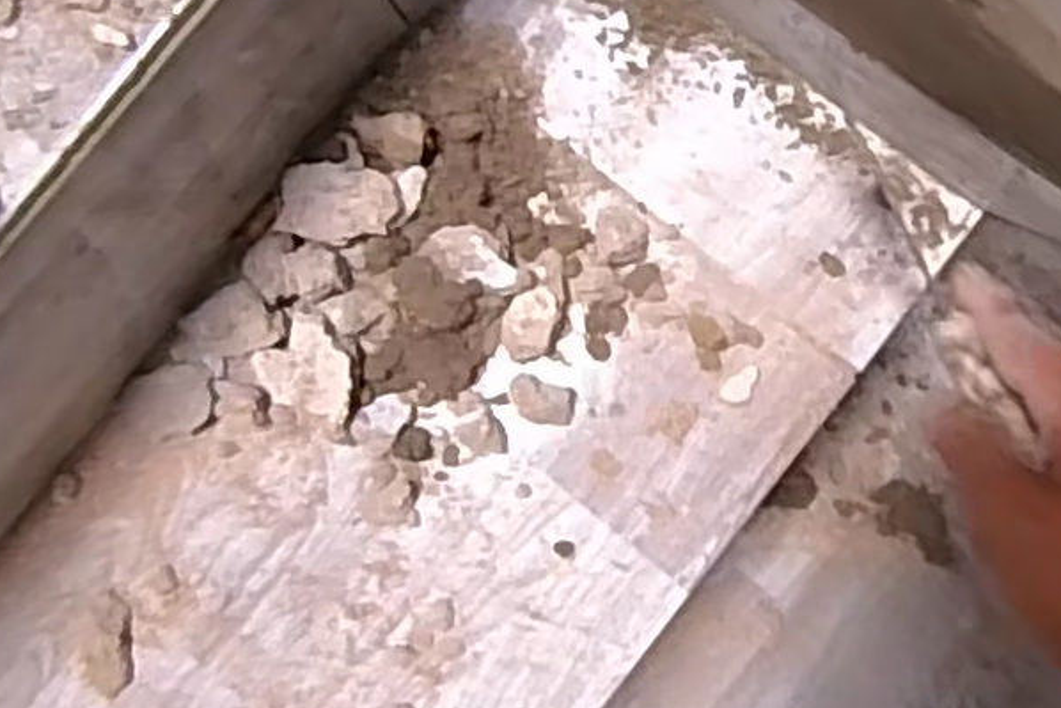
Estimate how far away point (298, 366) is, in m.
0.54
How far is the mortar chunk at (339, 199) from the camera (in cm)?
54.1
